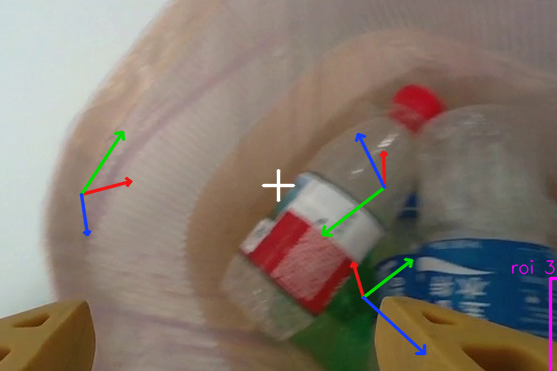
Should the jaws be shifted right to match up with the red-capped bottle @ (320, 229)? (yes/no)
Yes.
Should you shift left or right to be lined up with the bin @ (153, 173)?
left
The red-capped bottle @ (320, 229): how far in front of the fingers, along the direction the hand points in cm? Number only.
13.7
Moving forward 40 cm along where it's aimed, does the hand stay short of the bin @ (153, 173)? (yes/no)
No.
